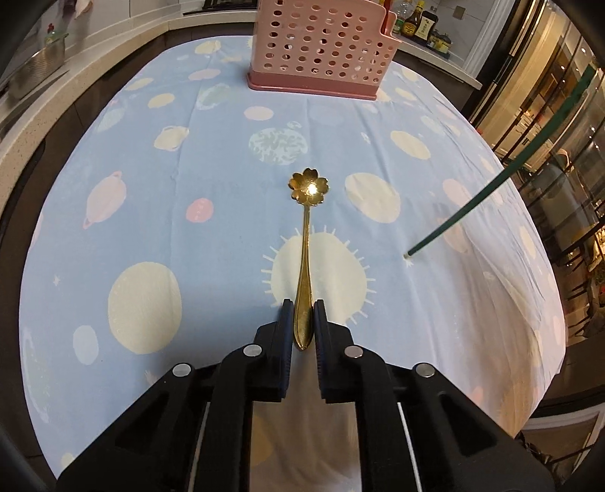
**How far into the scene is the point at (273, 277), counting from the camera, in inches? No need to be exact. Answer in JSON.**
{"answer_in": 5}

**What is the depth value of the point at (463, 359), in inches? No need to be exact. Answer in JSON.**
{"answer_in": 5}

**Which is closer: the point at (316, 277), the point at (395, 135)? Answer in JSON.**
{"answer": "point at (316, 277)"}

